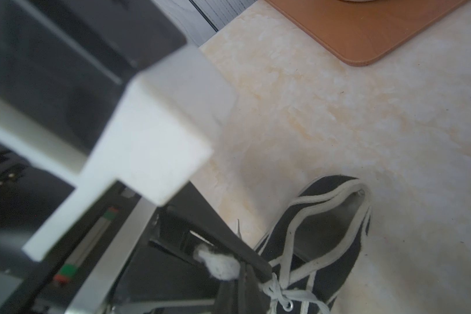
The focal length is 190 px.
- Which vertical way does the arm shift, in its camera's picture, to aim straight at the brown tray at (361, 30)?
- Up
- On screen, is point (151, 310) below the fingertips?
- Yes
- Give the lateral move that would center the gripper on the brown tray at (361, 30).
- Right by 18.6 cm
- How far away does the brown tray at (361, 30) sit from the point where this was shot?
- 29.8 cm
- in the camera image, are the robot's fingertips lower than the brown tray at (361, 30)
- Yes
